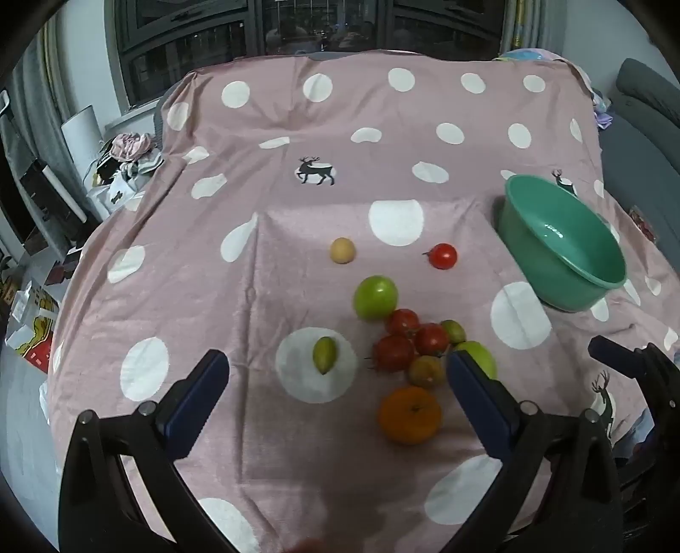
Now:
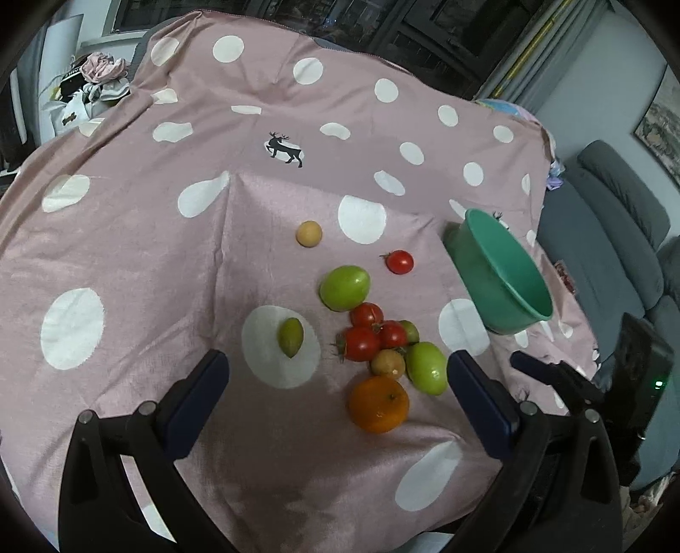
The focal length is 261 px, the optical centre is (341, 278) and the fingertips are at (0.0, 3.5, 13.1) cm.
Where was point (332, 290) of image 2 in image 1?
[360, 303]
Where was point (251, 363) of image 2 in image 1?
[286, 384]
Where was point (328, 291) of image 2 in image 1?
[358, 305]
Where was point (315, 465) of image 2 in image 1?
[347, 481]
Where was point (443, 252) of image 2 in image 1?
[491, 233]
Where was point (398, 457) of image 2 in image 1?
[432, 470]
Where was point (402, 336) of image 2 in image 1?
[442, 339]
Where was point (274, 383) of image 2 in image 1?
[309, 400]
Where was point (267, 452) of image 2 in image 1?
[298, 466]
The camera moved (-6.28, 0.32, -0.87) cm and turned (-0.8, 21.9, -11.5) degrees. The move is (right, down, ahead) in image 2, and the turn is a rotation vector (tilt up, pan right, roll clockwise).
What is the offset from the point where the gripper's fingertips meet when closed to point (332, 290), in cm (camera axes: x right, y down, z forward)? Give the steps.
Same point in image 1: (360, 303)
Lens distortion: small
With the camera's turn undone = (360, 303) rotated by (0.8, -21.9, 11.5) degrees = (253, 293)
Disparity in x = 253 − 332 = -79 px
Pixels from centre = 253 − 341 = -88 px
Depth = (focal length × move right − pixels from centre × move ahead) / disparity = (261 × (-6.28) − (-88) × (-0.87)) / (-79) = (-1639.08 − 76.56) / (-79) = -1715.64 / (-79) = 21.7 cm
Right of the camera = (x − centre x) × depth / focal length = (332 − 341) × 21.7 / 261 = -0.7 cm
Down from the camera = (y − centre y) × depth / focal length = (290 − 278) × 21.7 / 261 = 1.0 cm
Offset = (right, down, depth) − fingertips = (-0.7, 1.0, 21.7) − (0.0, 3.5, 13.1) = (-0.7, -2.5, 8.6) cm
Between the fingers? no
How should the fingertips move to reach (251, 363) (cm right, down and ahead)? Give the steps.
Same point in image 1: (286, 384)
Lens distortion: small
With the camera's turn undone = (286, 384) rotated by (0.8, -21.9, 11.5) degrees = (142, 373)
Disparity in x = 142 − 251 = -109 px
Pixels from centre = 142 − 341 = -199 px
Depth = (focal length × move right − pixels from centre × move ahead) / disparity = (261 × (-6.28) − (-199) × (-0.87)) / (-109) = (-1639.08 − 173.13) / (-109) = -1812.21 / (-109) = 16.6 cm
Right of the camera ≈ -6.2 cm
Down from the camera ≈ 5.9 cm
Offset = (right, down, depth) − fingertips = (-6.2, 5.9, 16.6) − (0.0, 3.5, 13.1) = (-6.2, 2.4, 3.5) cm
Between the fingers? no
